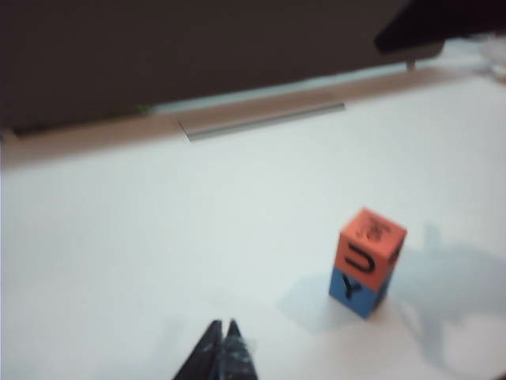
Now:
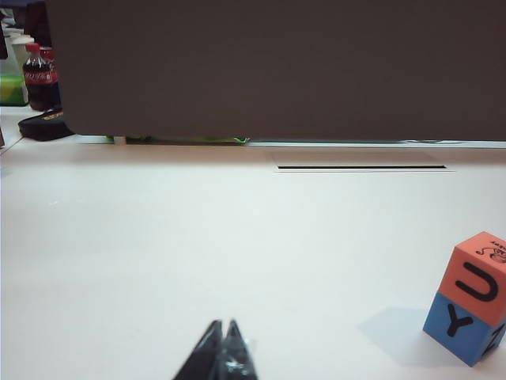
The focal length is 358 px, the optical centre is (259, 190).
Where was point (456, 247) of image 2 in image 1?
[341, 231]
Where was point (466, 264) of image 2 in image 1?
[349, 245]
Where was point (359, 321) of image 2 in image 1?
[275, 299]
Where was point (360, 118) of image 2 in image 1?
[261, 68]
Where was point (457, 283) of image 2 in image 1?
[346, 259]
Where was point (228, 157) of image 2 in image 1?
[134, 136]
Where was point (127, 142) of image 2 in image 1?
[18, 135]
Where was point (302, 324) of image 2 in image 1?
[227, 317]
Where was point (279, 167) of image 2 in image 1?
[188, 136]
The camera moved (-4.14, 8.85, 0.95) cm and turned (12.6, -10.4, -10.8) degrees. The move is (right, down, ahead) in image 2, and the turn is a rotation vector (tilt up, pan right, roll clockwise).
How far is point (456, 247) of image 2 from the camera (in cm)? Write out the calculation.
Same point in image 1: (341, 231)
Lens distortion: small
Corrected for the turn = (341, 231) rotated by (-12.6, 10.4, 10.8) degrees = (402, 343)
Parallax in y = 343 - 247 = 96 px
Pixels from centre = 343 - 190 = 153 px
Depth = (focal length * move down - pixels from centre * move ahead) / parallax = (358 * 8.85 - 153 * 0.95) / 96 = (3168.3 - 145.35) / 96 = 3022.95 / 96 = 31.5 cm
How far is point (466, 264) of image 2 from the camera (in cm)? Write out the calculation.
Same point in image 1: (349, 245)
Lens distortion: small
Corrected for the turn = (349, 245) rotated by (-12.6, 10.4, 10.8) degrees = (409, 362)
Parallax in y = 362 - 264 = 98 px
Pixels from centre = 362 - 190 = 172 px
Depth = (focal length * move down - pixels from centre * move ahead) / parallax = (358 * 8.85 - 172 * 0.95) / 98 = (3168.3 - 163.4) / 98 = 3004.9 / 98 = 30.7 cm
